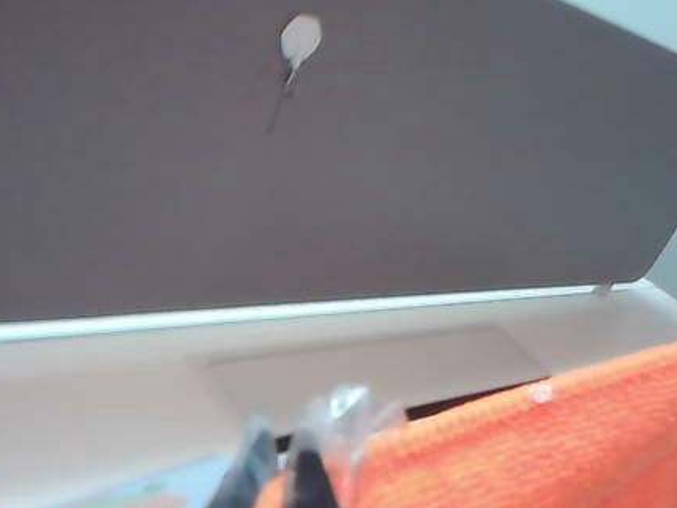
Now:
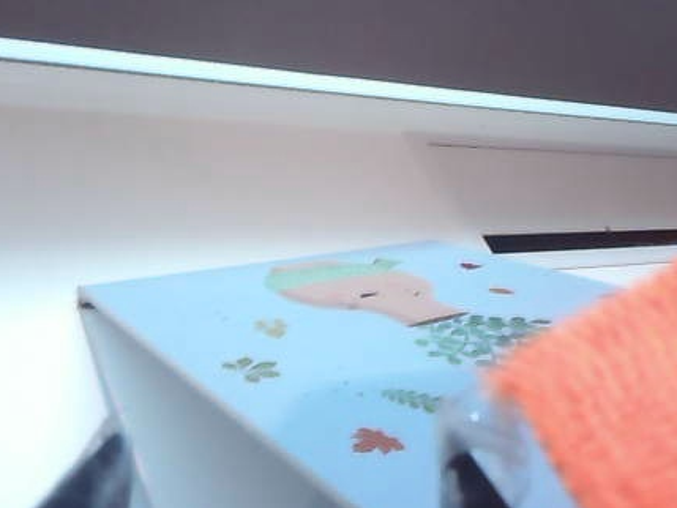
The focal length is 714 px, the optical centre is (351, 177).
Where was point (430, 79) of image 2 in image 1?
[205, 305]
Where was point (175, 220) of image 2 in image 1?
out of view
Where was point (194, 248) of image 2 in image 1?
out of view
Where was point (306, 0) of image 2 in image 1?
[73, 260]
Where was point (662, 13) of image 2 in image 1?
[393, 220]
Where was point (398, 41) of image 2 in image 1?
[167, 279]
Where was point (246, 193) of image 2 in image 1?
[23, 445]
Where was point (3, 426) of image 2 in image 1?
out of view
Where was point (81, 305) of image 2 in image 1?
out of view
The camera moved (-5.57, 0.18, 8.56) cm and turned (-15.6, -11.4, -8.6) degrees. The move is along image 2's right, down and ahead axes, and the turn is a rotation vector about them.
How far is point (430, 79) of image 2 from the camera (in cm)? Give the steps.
Match in image 1: (205, 305)
Lens distortion: small
Without the rotation = (205, 305) rotated by (15.6, 11.4, 8.6) degrees = (348, 96)
Disparity in x = 348 - 430 = -82 px
Pixels from centre = 348 - 351 = -3 px
Depth = (focal length * move right - pixels from centre * move ahead) / disparity = (714 * (-5.57) - (-3) * 8.56) / (-82) = (-3976.98 - (-25.68)) / (-82) = -3951.3 / (-82) = 48.2 cm
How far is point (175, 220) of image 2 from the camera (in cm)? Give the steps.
Match in image 1: out of view, so can't triangulate
Depth ~ 34.1 cm
